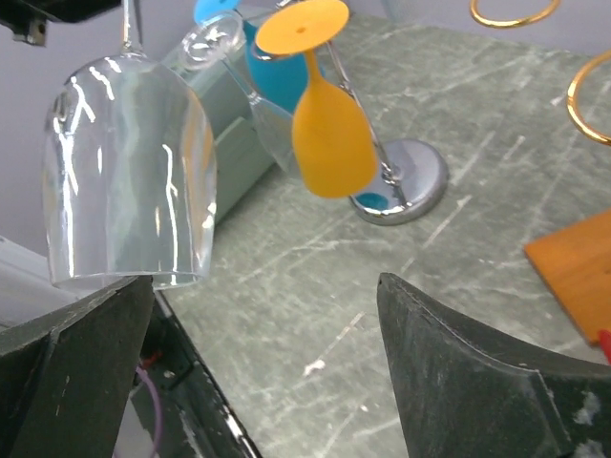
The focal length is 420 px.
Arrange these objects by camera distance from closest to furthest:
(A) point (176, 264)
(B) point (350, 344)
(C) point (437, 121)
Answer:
(A) point (176, 264) < (B) point (350, 344) < (C) point (437, 121)

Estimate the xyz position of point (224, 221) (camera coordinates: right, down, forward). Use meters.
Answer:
(-0.150, -0.013, 0.760)

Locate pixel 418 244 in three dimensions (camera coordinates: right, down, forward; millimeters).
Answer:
(151, 21, 569)

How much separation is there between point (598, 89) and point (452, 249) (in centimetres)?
29.5

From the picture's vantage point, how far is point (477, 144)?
60.9 centimetres

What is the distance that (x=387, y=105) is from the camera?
28.84 inches

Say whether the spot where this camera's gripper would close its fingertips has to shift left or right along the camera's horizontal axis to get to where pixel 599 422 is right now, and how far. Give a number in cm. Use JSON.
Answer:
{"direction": "right", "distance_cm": 5.0}

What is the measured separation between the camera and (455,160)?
0.61 meters

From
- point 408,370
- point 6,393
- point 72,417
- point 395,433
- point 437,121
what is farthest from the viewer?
point 437,121

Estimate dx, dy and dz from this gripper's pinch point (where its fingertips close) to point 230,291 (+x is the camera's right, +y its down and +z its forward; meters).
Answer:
(-0.107, 0.084, 0.520)

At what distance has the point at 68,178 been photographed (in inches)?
5.69

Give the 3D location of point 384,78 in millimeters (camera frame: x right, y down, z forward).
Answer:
(144, -277, 772)

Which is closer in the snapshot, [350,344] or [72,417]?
[72,417]

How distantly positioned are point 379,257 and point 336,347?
0.14 metres

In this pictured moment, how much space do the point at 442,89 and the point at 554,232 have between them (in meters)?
0.31

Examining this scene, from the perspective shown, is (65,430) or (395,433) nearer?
(65,430)

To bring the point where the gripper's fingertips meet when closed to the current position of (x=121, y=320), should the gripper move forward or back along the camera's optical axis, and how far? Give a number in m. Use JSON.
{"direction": "back", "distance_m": 0.032}

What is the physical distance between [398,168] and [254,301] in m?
0.29

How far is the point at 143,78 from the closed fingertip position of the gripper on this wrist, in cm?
8.8

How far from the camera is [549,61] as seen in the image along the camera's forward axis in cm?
63.0

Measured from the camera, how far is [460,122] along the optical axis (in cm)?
64.3

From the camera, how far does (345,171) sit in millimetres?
411

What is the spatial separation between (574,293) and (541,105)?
11.43 inches

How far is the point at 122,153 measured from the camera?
0.475ft

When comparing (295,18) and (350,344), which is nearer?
(295,18)

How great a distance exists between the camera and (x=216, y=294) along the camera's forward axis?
67.9cm

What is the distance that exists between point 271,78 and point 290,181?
9.71 inches
